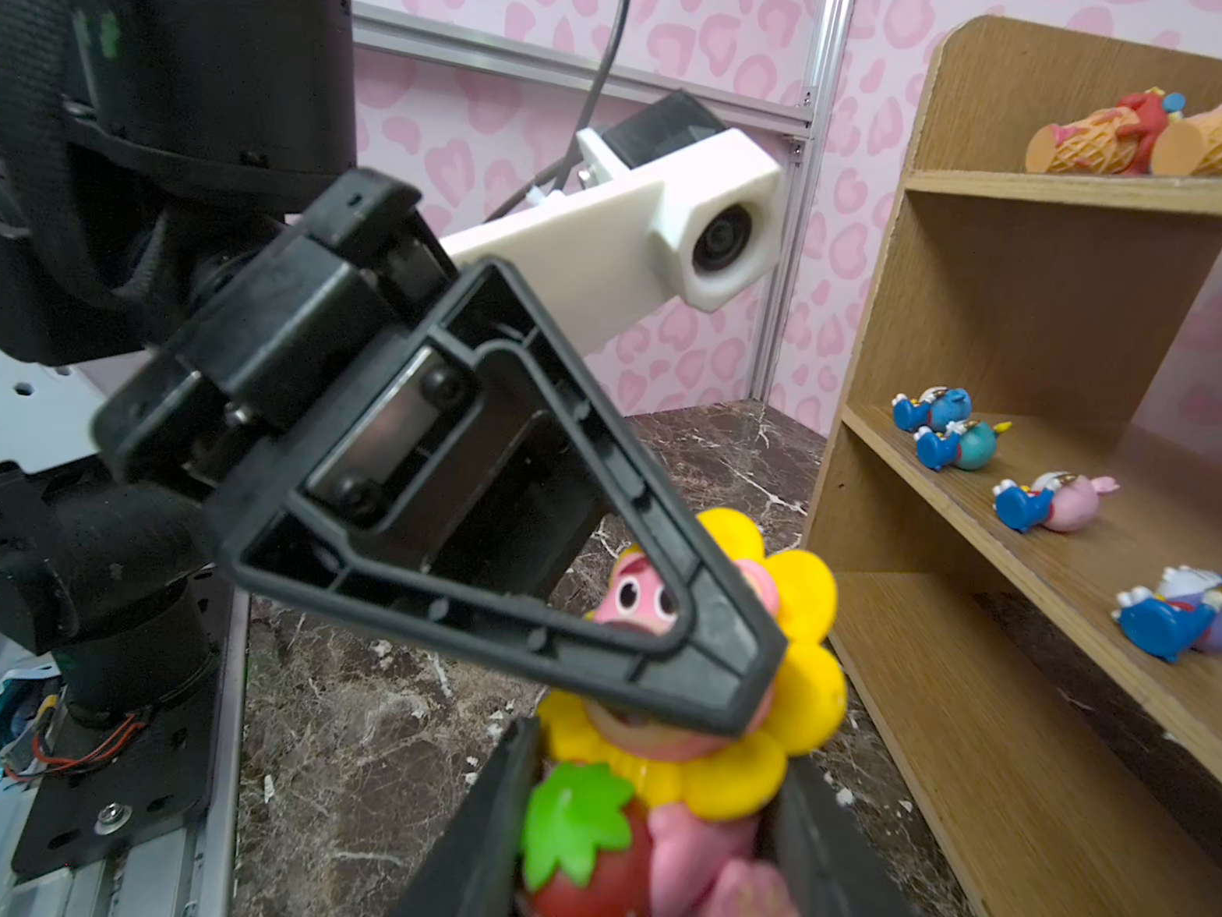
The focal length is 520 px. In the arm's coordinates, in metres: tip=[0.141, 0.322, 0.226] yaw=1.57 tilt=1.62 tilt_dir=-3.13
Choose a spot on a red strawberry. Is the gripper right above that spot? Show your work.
Red strawberry: at (590, 864)
Where the gripper would land: (649, 750)
Offset right in the image ≈ -0.008 m
Offset up in the image ≈ -0.027 m
Image right, in the arm's axes = (cos(yaw), sin(yaw)) = (cos(1.57), sin(1.57)) = (0.001, 1.000)
Image up, in the arm's axes = (-sin(yaw), cos(yaw)) = (-1.000, 0.001)
Move = offset right × image right + offset up × image up = -0.008 × (0.001, 1.000) + (-0.027) × (-1.000, 0.001) = (0.027, -0.008) m
New position = tip + move = (0.141, 0.322) + (0.027, -0.008) = (0.168, 0.314) m
Distance to move = √(0.027² + (-0.008)²) = 0.028 m
Lined up (within 0.02 m)? 0.028 ≥ 0.02, so no
